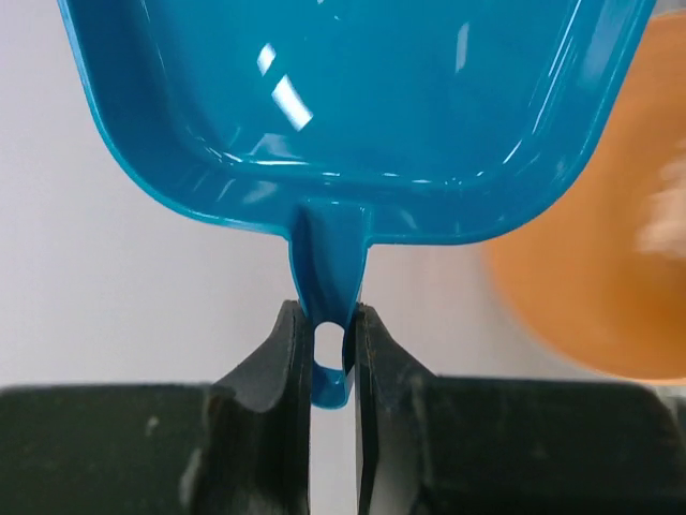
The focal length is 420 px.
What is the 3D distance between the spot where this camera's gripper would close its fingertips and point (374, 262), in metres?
0.198

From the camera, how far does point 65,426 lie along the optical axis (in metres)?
0.032

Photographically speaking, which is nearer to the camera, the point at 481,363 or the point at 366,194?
the point at 366,194

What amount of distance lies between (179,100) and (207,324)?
31.6 cm

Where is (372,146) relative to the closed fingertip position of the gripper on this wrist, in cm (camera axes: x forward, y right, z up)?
(-3.4, 1.1, 4.9)

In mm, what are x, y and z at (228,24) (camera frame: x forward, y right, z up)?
(105, -29, 60)

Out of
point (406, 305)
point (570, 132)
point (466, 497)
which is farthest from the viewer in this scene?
point (406, 305)

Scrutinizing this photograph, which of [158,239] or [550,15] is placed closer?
[550,15]

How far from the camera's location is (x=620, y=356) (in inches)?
11.72

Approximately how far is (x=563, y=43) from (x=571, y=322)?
312 millimetres

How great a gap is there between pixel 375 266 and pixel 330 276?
22.5cm

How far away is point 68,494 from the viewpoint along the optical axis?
0.029 m

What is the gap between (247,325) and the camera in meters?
0.411

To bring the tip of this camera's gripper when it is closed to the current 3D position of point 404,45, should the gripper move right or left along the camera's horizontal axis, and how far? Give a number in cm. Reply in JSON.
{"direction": "right", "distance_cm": 1.8}

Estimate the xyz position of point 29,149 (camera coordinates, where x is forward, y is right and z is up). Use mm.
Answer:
(367, -277, 97)

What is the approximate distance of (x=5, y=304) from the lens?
1.167 ft

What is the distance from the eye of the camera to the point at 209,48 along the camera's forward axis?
109 millimetres

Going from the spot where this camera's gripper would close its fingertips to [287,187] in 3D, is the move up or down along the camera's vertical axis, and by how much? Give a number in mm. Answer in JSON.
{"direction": "up", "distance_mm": 38}

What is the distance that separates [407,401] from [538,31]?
0.097m

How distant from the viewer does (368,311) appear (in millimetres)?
129

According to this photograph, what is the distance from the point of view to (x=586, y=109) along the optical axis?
9.1 cm

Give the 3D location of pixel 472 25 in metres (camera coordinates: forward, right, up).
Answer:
(0.099, 0.031, 0.056)

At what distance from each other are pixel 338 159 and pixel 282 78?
0.084ft

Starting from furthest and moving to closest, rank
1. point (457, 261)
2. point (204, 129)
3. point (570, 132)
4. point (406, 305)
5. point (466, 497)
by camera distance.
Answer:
point (457, 261) → point (406, 305) → point (204, 129) → point (570, 132) → point (466, 497)

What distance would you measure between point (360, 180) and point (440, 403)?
8.8 centimetres

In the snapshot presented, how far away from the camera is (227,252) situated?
0.407 meters
